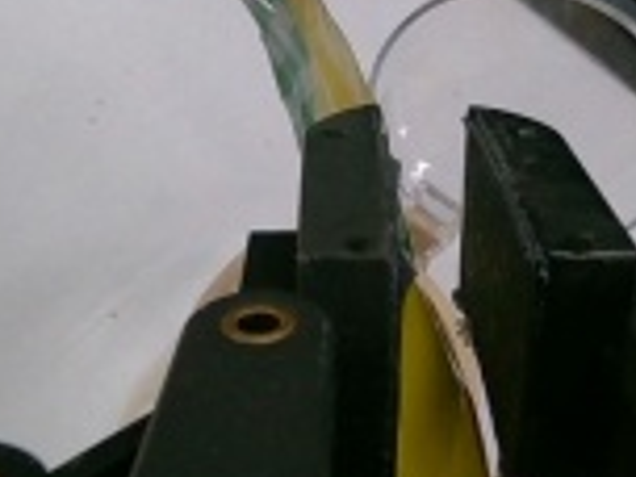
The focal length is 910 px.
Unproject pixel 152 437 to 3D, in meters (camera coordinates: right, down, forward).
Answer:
(-0.011, 0.014, 0.064)

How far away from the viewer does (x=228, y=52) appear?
15.31 inches

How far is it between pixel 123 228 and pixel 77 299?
33 mm

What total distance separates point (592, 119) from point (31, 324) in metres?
0.192

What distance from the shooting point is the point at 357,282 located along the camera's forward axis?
0.265 feet

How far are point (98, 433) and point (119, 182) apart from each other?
9.4cm

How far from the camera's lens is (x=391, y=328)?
0.269 ft

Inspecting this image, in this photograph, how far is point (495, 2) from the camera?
0.695ft

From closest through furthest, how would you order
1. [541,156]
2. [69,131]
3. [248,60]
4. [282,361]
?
[282,361] < [541,156] < [69,131] < [248,60]

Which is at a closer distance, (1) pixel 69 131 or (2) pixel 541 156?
(2) pixel 541 156

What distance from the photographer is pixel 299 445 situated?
6.3 centimetres

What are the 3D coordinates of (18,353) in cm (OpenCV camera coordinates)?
(-9.7, 3.7, 29.9)

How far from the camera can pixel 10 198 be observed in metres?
0.321

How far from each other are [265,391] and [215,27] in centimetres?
34.3

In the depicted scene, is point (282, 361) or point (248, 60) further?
point (248, 60)

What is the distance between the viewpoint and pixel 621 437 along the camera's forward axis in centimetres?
8.0

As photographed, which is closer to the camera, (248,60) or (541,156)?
(541,156)

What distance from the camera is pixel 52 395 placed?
11.71 inches

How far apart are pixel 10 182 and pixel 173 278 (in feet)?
0.220

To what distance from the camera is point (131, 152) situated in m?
0.349

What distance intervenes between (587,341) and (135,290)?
0.259 m

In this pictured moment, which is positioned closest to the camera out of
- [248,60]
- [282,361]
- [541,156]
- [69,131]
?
[282,361]

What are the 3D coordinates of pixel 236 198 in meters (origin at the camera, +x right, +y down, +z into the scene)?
(-0.032, -0.016, 0.358)
